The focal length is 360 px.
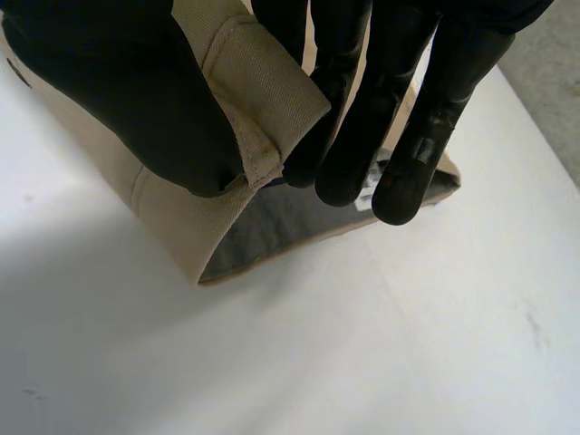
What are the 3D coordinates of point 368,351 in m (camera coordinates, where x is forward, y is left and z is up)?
(0.221, -0.051, -0.085)

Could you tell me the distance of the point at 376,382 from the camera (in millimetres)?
215

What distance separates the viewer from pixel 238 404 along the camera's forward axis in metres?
0.167

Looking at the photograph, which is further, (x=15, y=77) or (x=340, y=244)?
(x=340, y=244)

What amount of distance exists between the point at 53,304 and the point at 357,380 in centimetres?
16.3

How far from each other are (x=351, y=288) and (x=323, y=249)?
31 mm

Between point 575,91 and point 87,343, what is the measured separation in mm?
729

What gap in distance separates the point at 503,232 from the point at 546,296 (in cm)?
8.1

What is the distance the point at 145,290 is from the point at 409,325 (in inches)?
7.00

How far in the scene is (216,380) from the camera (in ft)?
0.545

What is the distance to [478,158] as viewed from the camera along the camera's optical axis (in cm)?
41.9

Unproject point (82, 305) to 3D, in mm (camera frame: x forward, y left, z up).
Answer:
(150, 87, -39)

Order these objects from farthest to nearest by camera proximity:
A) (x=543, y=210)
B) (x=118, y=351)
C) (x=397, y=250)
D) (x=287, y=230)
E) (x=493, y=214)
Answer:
(x=543, y=210) > (x=493, y=214) > (x=397, y=250) > (x=287, y=230) > (x=118, y=351)

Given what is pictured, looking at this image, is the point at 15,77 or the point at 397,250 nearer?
the point at 15,77

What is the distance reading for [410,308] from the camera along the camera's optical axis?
25.6cm

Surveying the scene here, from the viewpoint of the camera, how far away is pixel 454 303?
28.5 centimetres

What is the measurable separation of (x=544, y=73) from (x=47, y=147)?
2.340 ft

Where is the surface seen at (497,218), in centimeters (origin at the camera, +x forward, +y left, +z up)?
(38.1, -22.6, -0.5)

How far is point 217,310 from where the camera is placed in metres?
0.180

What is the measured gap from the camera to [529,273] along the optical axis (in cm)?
37.4

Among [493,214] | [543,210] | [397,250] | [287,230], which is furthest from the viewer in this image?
[543,210]

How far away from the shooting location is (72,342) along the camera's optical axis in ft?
0.469

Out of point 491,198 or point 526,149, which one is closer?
point 491,198
